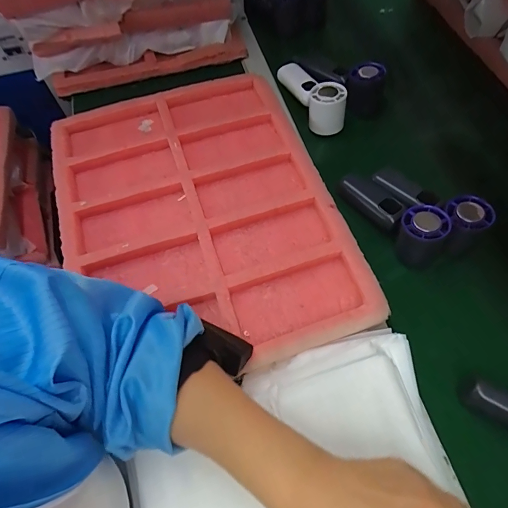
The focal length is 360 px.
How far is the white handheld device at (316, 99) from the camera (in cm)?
56.7
